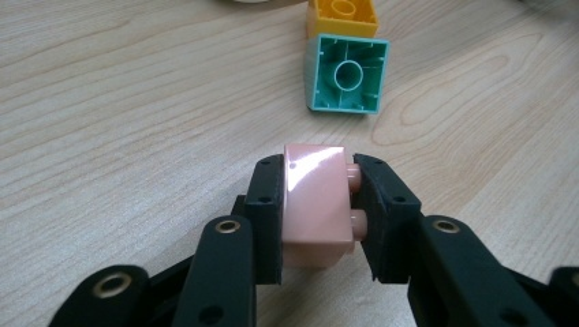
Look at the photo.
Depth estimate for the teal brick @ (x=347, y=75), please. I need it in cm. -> 14cm, roughly.
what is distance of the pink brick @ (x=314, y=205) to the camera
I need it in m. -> I'd estimate 0.09m.
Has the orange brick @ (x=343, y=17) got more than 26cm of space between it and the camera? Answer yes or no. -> no
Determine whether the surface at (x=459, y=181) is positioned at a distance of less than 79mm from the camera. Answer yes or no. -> no
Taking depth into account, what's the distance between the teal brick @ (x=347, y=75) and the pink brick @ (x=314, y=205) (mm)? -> Around 75mm.
